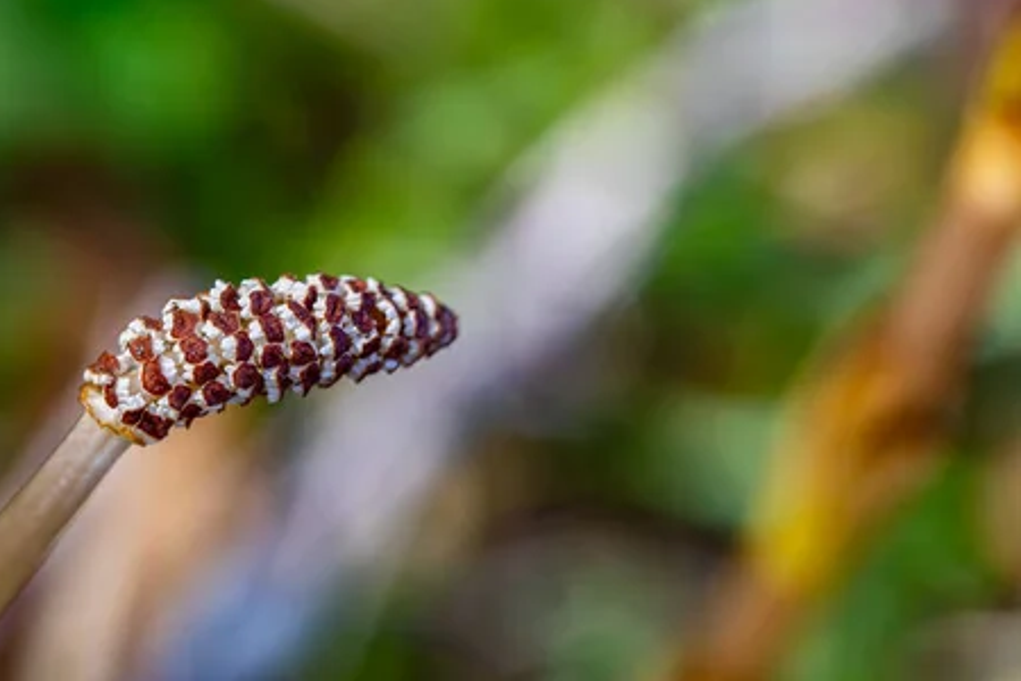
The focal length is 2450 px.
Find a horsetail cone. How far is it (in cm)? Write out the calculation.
Pixel: (257, 348)
Edge pixels: (80, 393), (448, 307)
Size in pixels = sqrt((448 - 80)^2 + (393 - 307)^2) = 378 px
Real size ≈ 2.6 cm
Depth = focal length * real size / size in pixels = 2450 * 2.6 / 378 = 16.9 cm
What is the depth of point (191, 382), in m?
0.167
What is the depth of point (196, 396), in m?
0.167
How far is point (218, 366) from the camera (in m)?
0.167
